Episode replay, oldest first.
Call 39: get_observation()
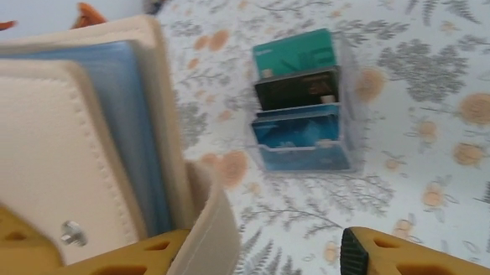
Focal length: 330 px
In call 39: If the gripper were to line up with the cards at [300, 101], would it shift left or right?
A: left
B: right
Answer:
B
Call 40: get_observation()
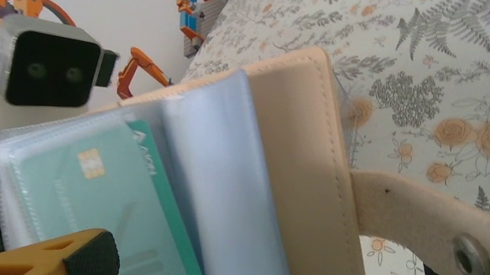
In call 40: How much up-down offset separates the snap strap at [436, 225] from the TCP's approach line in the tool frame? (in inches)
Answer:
Up by 0.6 in.
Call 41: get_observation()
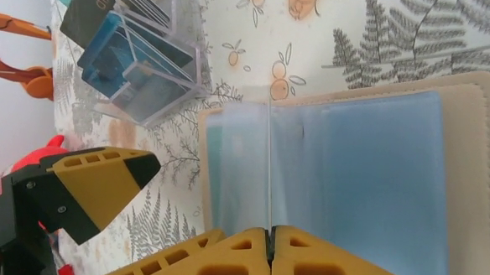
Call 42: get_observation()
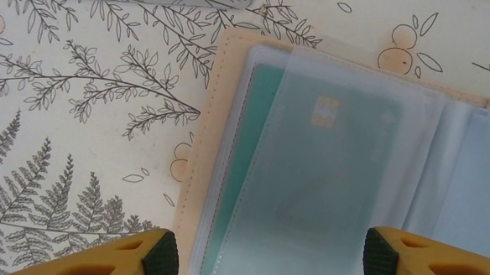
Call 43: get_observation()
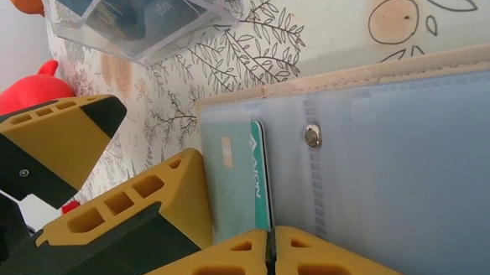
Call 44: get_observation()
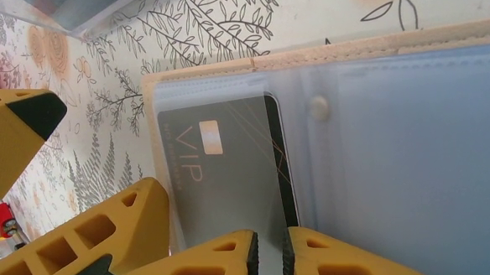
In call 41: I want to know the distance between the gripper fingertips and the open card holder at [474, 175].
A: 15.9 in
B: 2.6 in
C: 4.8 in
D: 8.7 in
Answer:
B
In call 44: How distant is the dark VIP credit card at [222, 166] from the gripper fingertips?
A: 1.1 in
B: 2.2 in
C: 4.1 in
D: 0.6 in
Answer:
A
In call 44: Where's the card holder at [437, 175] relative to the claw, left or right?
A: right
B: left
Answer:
A
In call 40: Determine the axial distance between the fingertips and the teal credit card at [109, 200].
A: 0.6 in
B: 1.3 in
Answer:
B
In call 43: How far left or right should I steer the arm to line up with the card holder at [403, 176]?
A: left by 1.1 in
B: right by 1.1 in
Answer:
B
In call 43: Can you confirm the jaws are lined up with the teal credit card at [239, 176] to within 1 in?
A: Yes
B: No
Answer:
A
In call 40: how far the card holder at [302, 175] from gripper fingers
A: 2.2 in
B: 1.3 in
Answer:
B
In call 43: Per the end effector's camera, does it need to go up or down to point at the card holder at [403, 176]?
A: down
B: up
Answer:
B
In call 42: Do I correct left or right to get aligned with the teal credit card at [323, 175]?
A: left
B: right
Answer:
B
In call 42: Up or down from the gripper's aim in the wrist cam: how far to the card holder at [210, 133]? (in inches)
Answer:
Up by 0.5 in.
